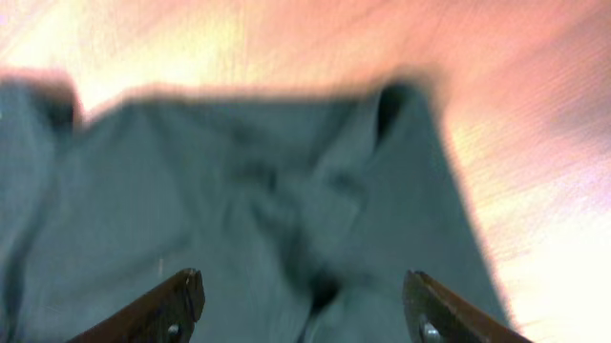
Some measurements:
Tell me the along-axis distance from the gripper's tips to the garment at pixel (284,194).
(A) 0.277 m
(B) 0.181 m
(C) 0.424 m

(B) 0.181 m

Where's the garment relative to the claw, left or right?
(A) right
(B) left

(B) left

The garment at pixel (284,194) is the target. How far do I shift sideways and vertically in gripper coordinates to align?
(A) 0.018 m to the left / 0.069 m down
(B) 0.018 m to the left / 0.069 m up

(A) 0.018 m to the left / 0.069 m down

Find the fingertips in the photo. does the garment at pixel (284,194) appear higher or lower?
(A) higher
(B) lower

(A) higher

